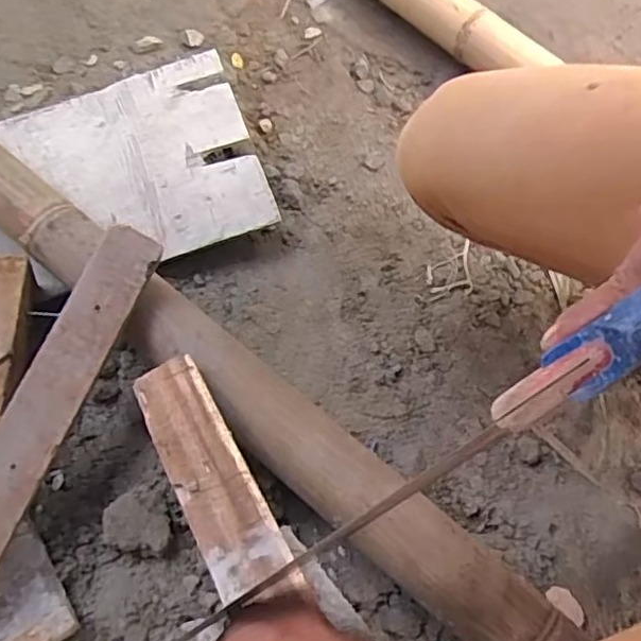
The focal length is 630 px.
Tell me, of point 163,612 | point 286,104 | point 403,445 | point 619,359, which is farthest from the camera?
point 286,104

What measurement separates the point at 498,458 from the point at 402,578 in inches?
6.55

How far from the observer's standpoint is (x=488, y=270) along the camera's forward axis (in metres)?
0.684

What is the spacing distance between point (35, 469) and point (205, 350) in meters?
0.167

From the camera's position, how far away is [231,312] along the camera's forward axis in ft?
2.227

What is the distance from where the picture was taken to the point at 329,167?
76.4cm

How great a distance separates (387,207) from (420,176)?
0.227m

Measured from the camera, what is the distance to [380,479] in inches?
20.56

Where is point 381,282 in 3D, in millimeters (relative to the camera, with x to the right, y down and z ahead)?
(68, -42, 696)

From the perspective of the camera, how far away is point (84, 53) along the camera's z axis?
32.49 inches

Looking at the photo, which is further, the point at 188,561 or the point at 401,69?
the point at 401,69

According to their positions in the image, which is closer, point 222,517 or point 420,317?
point 222,517

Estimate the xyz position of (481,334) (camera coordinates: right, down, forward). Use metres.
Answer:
(0.169, 0.015, 0.659)

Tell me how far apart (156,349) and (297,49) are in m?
0.479

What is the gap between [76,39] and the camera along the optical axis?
830 mm

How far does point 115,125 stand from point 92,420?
343 mm

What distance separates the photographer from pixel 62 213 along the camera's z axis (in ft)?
2.050

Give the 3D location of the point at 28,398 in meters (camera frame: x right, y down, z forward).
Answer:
(-0.242, 0.065, 0.528)

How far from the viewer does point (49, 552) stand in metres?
0.557

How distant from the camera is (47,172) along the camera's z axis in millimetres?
725

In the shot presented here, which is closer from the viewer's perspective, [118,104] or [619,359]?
[619,359]

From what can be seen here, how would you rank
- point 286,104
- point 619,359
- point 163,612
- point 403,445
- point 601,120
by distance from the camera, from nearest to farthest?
1. point 619,359
2. point 601,120
3. point 163,612
4. point 403,445
5. point 286,104

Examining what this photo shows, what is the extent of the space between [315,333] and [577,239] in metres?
0.298
